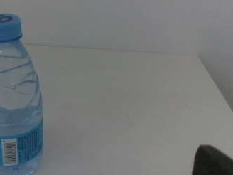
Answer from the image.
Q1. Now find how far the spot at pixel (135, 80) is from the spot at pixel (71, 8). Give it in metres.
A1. Looks like 0.188 metres.

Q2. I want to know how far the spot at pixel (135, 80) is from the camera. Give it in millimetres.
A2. Depth: 555 millimetres.

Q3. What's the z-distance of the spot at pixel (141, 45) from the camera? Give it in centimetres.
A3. About 65.7 centimetres from the camera.

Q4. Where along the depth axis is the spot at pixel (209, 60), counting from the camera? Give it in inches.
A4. The depth is 26.8 inches.

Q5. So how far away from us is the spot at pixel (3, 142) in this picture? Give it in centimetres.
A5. It's about 29.0 centimetres away.

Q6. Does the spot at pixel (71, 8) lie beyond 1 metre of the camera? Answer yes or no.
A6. no

